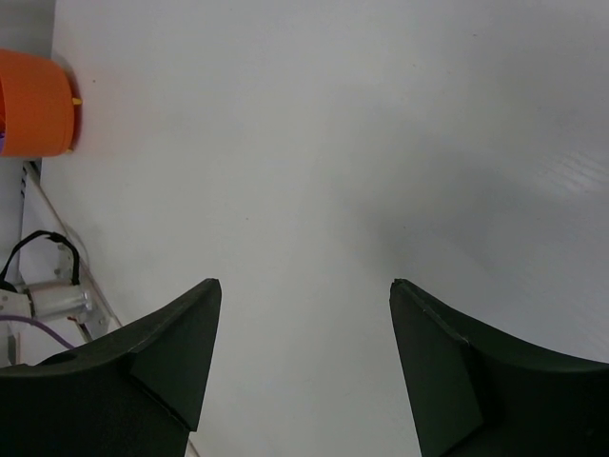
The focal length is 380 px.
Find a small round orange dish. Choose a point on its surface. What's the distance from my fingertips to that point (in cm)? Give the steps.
Where the fingertips would meet: pixel (304, 287), depth ≈ 14.9 cm
Small round orange dish: pixel (36, 102), depth ≈ 50.6 cm
Forward = object depth − fingertip depth = 50.6 − 14.9 = 35.7 cm
Right of the fingertips ≈ -37.3 cm
Down from the fingertips ≈ -20.0 cm
Total distance = √(forward² + right² + down²) = √(35.7² + (-37.3)² + (-20.0)²) = 55.4 cm
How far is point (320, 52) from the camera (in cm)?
27.9
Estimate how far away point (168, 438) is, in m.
0.095
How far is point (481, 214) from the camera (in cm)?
22.2
